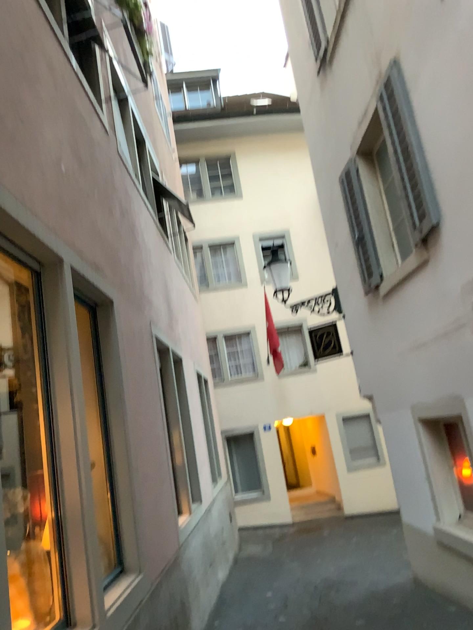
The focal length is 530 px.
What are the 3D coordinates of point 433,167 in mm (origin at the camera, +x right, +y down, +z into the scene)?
(1556, -1107, 4121)

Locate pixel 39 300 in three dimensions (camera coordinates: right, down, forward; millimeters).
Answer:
(-1147, -47, 3074)

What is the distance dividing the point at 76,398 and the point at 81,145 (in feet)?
6.77

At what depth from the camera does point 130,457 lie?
3.90 m

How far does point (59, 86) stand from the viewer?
146 inches

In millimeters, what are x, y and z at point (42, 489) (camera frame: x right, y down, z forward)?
(-1077, 1011, 2922)

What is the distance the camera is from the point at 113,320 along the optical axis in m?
4.20

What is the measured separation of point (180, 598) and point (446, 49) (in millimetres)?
4772

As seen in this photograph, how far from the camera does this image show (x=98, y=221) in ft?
13.7

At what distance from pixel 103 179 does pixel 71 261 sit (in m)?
1.58

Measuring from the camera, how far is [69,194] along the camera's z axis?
138 inches

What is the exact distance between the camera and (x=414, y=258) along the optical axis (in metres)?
4.68

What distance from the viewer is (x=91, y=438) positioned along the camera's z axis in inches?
153

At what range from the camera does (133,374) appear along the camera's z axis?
170 inches

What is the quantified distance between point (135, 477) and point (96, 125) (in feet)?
10.2

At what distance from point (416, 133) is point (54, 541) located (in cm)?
391

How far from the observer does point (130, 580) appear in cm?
331
